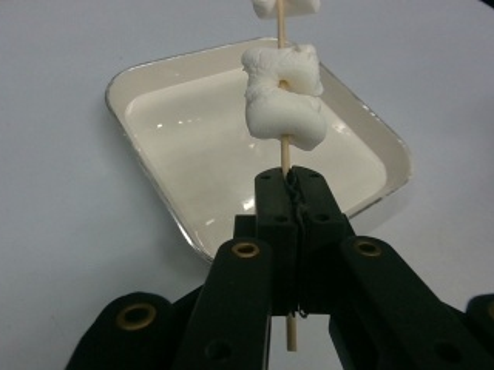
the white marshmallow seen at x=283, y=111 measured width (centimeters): 2.0
